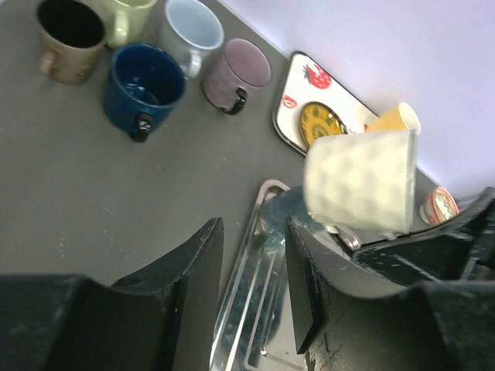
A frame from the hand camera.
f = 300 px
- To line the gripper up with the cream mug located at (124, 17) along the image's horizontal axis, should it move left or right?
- Left.
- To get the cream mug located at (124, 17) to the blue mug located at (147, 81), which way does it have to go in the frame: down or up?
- Down.
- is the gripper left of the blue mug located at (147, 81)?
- No.
